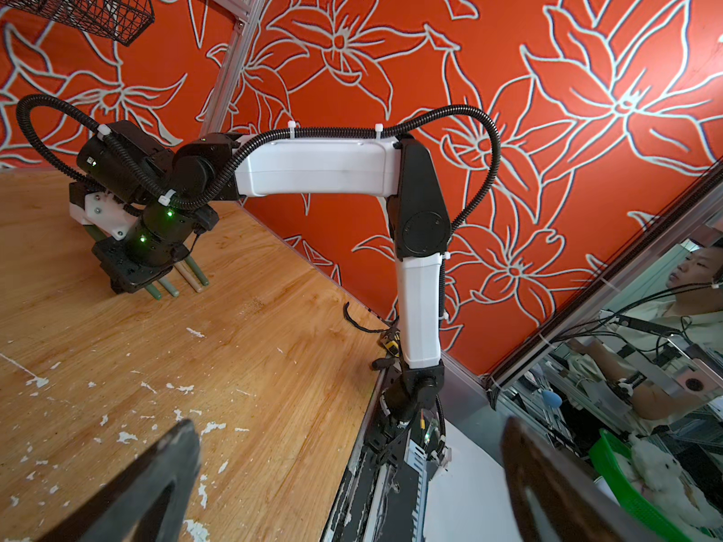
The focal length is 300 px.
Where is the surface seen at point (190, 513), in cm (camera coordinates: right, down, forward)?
(-17.5, 23.1, 30.5)

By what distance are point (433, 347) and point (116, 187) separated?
447mm

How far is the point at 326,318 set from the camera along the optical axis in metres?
0.671

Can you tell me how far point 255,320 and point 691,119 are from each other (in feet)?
2.810

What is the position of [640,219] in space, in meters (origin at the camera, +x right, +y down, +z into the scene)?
(0.561, -0.099, 0.649)

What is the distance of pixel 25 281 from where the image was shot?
0.364 metres

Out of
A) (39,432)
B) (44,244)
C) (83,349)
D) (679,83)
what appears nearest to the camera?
(39,432)

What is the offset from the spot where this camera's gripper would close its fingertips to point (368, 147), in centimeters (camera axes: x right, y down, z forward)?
(1.3, -17.2, 22.9)

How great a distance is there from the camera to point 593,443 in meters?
1.170

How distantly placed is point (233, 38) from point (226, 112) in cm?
16.9

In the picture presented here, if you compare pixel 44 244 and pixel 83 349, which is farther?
pixel 44 244

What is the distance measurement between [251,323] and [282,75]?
0.594 meters

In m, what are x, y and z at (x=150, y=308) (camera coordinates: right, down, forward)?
(-0.318, 0.053, 0.439)

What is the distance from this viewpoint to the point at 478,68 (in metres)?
0.639

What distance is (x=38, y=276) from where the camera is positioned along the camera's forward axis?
37.7cm

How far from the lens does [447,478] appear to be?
1.763 ft

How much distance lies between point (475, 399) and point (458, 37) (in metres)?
0.765

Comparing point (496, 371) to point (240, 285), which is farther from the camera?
point (496, 371)

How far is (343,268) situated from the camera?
34.33 inches

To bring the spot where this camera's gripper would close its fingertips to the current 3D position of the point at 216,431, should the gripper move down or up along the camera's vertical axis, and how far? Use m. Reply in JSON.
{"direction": "down", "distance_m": 0.140}

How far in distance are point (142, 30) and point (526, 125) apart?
0.701 meters

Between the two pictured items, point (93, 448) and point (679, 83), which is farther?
point (679, 83)

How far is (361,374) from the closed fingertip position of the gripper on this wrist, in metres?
0.527

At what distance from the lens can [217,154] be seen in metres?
0.314

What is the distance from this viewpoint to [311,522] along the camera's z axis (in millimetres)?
367

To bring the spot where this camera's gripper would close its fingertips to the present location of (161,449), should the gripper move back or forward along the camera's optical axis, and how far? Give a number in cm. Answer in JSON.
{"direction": "back", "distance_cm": 1.8}

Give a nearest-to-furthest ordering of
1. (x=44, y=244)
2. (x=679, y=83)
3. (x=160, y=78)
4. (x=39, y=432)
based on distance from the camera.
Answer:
1. (x=39, y=432)
2. (x=44, y=244)
3. (x=679, y=83)
4. (x=160, y=78)
